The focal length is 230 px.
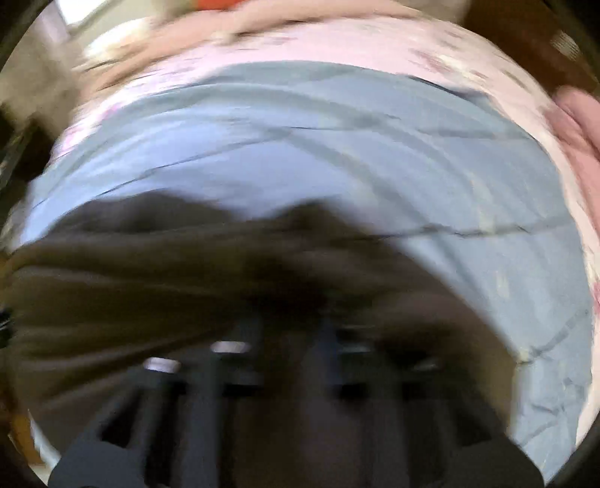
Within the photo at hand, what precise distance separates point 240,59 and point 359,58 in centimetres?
25.0

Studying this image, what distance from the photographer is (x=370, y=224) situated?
0.206 meters

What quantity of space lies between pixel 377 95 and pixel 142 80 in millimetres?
654

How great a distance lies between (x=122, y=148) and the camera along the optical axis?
31.0 centimetres

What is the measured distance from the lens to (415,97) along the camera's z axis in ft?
0.871

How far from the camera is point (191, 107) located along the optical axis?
31.6cm

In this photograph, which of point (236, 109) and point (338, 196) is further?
point (236, 109)

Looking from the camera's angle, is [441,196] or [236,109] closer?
[441,196]

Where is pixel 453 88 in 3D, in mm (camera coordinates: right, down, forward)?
(287, -291, 275)

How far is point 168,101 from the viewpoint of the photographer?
0.337 m

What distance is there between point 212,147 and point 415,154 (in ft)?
0.828

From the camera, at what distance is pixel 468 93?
0.269 m

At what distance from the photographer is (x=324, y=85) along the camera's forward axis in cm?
29.1

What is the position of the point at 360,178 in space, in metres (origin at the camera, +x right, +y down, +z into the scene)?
(0.065, -0.070, 0.225)

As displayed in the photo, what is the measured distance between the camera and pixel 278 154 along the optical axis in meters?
0.248

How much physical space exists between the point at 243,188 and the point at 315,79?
233 mm

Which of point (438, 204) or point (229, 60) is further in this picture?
point (229, 60)
